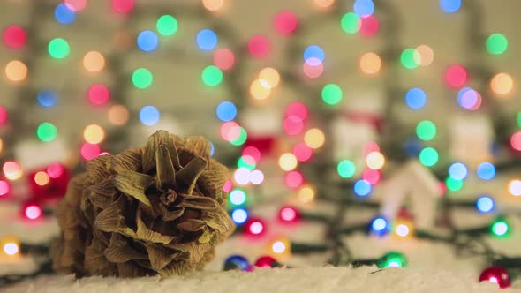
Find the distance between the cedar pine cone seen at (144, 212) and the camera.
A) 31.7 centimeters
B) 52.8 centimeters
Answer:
A) 31.7 centimeters
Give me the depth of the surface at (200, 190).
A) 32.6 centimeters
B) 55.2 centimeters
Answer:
A) 32.6 centimeters
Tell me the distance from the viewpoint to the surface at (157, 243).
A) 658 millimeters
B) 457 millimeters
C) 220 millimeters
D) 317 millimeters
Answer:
D) 317 millimeters
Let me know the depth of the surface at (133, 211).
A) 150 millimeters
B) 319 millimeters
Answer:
B) 319 millimeters
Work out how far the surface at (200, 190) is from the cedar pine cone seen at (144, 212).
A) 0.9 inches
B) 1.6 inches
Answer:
A) 0.9 inches
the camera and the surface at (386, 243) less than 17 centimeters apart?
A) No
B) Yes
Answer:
A) No
